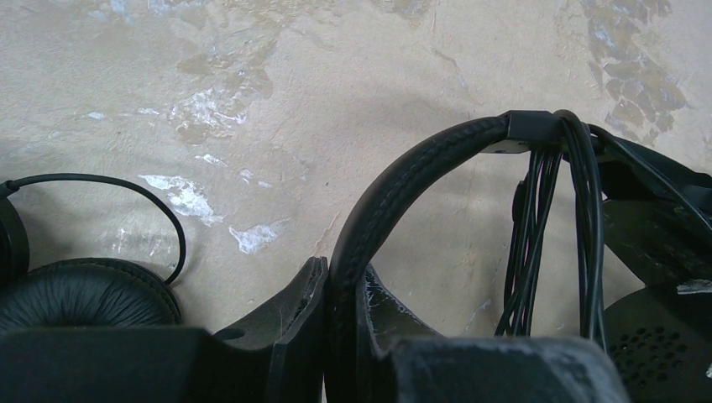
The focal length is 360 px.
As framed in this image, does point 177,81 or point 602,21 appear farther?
point 602,21

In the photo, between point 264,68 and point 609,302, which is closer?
point 264,68

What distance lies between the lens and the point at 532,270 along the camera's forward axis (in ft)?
0.51

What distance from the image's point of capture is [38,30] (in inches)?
6.78

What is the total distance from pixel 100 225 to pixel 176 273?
1.70 inches

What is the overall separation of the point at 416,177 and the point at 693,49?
344mm

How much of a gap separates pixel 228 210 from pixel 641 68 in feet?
1.07

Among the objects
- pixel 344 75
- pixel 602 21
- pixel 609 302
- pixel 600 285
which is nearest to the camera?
pixel 600 285

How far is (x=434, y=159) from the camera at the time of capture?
0.12m

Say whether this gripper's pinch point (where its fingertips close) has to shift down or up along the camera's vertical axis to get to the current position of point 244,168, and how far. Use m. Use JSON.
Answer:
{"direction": "up", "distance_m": 0.044}

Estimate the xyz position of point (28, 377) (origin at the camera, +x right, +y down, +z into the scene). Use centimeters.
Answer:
(-2.8, 1.5, 3.0)

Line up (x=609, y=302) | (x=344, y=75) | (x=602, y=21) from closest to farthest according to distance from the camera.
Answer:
(x=344, y=75) → (x=609, y=302) → (x=602, y=21)

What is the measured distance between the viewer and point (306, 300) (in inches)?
3.74

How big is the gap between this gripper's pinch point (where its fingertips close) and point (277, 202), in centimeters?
6.1

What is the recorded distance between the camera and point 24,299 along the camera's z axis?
0.397 feet

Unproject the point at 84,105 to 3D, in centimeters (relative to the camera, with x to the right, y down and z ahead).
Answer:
(-13.4, -4.8, 17.2)

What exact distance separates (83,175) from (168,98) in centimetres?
5.4

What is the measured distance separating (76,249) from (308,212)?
0.351 ft

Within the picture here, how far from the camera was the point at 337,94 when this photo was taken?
0.685ft

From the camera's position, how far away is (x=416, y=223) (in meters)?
0.21

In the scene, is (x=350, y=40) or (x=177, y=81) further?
(x=350, y=40)

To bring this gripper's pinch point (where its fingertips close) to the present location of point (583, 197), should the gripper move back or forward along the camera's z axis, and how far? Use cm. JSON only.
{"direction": "back", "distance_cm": 2.2}

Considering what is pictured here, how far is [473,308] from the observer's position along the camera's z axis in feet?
0.69

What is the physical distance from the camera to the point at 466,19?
243 millimetres

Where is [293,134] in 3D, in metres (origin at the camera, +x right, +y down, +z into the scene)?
(-0.037, -0.038, 0.198)

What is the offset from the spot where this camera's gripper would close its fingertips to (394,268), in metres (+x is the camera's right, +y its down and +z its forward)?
(0.026, 0.010, 0.053)

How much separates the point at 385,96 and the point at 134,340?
0.20 meters
